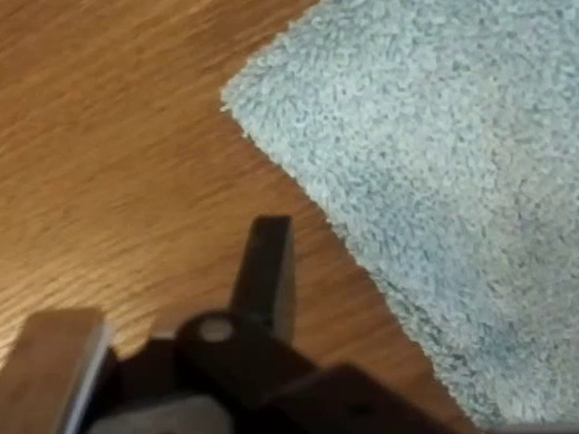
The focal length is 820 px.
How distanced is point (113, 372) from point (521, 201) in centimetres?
13.1

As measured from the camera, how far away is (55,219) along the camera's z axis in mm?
249

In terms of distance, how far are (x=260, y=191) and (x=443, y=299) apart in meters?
0.059

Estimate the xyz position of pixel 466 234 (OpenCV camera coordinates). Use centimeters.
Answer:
(4.8, 0.5, 21.8)

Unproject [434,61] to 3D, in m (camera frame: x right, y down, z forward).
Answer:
(0.036, -0.039, 0.201)

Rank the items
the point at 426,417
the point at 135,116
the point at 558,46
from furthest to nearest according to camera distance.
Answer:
the point at 135,116 > the point at 558,46 > the point at 426,417

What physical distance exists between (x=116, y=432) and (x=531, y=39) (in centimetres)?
13.4

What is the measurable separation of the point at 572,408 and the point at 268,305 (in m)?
0.142

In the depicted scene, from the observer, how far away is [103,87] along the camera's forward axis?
22.9cm

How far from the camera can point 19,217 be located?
25.1 cm

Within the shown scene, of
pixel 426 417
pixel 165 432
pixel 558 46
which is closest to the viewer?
pixel 426 417

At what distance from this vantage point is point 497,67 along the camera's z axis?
19.8 cm

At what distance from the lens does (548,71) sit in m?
0.195

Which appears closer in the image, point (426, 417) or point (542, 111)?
point (426, 417)

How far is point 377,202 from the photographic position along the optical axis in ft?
0.722

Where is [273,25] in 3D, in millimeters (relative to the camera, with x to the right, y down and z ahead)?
(-4, -50, 211)

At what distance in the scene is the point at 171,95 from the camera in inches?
8.86

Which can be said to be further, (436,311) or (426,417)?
(436,311)

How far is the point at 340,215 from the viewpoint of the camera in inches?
8.84

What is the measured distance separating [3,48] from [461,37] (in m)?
0.124

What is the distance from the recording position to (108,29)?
221mm

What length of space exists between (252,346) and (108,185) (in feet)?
0.453

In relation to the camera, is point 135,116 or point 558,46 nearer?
point 558,46
